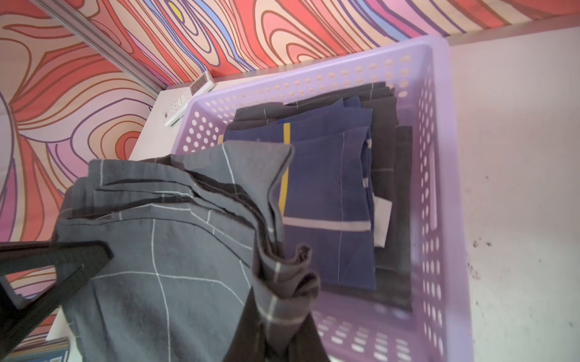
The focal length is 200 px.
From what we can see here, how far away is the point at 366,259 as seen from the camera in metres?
0.18

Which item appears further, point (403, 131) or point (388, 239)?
point (403, 131)

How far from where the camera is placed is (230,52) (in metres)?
0.42

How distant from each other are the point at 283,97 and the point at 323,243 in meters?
0.19

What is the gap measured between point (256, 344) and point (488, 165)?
268 mm

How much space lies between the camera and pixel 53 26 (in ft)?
1.43

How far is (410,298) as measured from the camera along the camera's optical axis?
0.594 ft

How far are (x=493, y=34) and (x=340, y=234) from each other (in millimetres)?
305

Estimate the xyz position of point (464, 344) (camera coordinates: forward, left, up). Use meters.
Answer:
(0.117, -0.106, -0.088)

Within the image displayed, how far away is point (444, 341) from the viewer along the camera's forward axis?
0.405 feet

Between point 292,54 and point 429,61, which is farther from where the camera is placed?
point 292,54

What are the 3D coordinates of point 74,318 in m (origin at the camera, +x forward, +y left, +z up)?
(0.170, 0.174, -0.108)

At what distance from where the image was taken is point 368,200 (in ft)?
0.63

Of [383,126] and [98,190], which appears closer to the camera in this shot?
[98,190]

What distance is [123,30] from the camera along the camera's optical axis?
461 mm

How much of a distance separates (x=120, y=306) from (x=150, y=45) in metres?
0.53

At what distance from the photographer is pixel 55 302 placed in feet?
0.51
